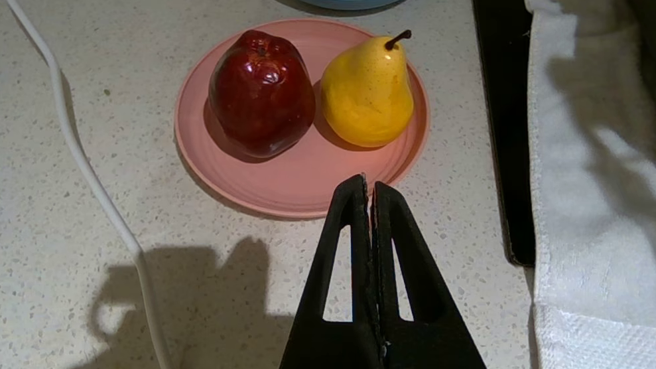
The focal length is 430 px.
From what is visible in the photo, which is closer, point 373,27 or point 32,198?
point 32,198

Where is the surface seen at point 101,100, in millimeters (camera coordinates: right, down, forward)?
(-189, -70, 363)

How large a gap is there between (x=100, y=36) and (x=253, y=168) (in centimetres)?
20.9

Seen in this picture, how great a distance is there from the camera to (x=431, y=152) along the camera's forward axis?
35.6 cm

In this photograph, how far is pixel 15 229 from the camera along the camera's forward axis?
29.8cm

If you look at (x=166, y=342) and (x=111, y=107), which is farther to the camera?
(x=111, y=107)

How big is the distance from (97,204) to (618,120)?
16.65 inches

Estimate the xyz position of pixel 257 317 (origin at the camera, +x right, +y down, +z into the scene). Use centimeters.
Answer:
(-4.6, 8.7, 27.6)

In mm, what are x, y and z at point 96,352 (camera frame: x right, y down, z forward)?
(-143, 104, 258)

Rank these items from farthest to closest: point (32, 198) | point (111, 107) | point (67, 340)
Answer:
point (111, 107), point (32, 198), point (67, 340)

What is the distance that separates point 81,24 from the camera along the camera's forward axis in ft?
1.341

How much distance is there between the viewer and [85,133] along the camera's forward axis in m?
0.344

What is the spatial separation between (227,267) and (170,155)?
0.105m

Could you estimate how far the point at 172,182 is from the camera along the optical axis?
0.325 meters

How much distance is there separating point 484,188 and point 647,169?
0.429 ft

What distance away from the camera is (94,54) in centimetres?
39.0

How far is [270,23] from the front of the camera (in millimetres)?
390

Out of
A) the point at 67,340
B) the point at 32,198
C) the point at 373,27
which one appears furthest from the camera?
the point at 373,27

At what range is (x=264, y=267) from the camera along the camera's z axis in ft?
0.966

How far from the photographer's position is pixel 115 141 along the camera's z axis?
0.342m

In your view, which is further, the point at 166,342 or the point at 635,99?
the point at 635,99

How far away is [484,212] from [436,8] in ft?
0.778

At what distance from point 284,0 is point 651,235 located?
0.379 meters
